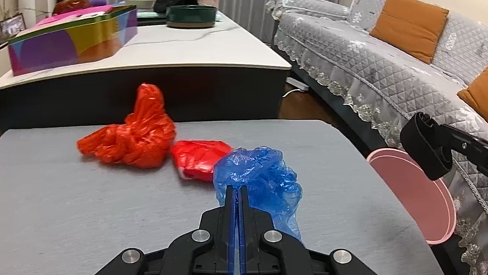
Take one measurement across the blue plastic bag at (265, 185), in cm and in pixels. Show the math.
True size: about 5.8 cm
Edge pixels: (216, 163), (299, 200)
Apparent size = sqrt((299 - 216)^2 + (200 - 163)^2) = 91 px
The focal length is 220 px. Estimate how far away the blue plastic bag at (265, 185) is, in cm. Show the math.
Depth = focal length * true size / apparent size = 220 * 5.8 / 91 = 14.0 cm
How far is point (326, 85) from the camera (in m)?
1.045
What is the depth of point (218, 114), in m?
0.359
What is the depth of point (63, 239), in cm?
16.4
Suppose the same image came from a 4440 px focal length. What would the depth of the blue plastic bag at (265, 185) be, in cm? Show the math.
Depth = focal length * true size / apparent size = 4440 * 5.8 / 91 = 283.0 cm
